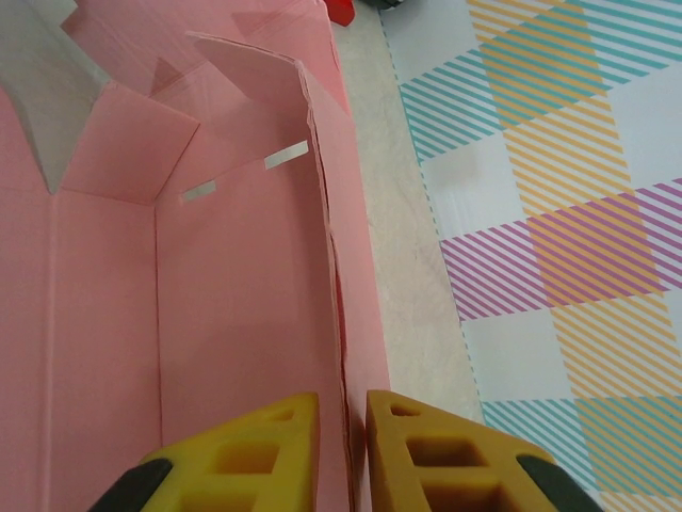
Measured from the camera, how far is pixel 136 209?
173 millimetres

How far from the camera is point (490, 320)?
1.378 feet

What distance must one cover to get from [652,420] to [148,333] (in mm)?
402

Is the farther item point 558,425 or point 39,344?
point 558,425

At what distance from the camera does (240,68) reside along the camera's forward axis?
5.05 inches

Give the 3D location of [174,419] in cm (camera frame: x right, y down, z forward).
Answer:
(-6.2, 6.2, 16.0)

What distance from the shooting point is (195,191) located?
163 millimetres

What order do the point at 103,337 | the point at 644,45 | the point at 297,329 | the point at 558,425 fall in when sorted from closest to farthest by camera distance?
the point at 297,329 → the point at 103,337 → the point at 644,45 → the point at 558,425

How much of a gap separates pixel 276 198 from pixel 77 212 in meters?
0.08

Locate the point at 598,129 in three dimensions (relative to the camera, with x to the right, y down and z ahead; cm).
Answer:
(22.1, -10.8, 35.0)

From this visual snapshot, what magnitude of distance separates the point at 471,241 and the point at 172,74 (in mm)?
334

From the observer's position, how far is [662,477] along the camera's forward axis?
0.35 metres

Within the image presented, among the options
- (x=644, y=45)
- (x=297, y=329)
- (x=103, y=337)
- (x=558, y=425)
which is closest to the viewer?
(x=297, y=329)

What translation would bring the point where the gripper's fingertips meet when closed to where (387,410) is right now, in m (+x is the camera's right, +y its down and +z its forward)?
(0.008, -0.006, -0.013)

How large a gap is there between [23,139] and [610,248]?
1.325 ft

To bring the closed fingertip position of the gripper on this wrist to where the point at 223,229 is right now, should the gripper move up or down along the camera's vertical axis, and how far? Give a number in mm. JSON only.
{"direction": "up", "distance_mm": 45}

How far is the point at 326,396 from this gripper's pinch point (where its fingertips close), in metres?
0.03

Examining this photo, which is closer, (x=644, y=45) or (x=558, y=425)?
(x=644, y=45)

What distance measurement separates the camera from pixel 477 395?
0.41 m

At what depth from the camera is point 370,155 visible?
0.35 metres

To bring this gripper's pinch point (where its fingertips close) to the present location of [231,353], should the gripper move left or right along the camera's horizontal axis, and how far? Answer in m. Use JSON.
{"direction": "left", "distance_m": 0.038}

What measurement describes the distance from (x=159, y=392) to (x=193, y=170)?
8.8cm

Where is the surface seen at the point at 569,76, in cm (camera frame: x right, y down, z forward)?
(20.2, -15.6, 35.8)

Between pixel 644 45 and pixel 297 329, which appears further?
pixel 644 45

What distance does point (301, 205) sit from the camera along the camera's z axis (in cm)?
13.5

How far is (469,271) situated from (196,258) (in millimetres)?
328

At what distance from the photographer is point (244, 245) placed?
147 millimetres
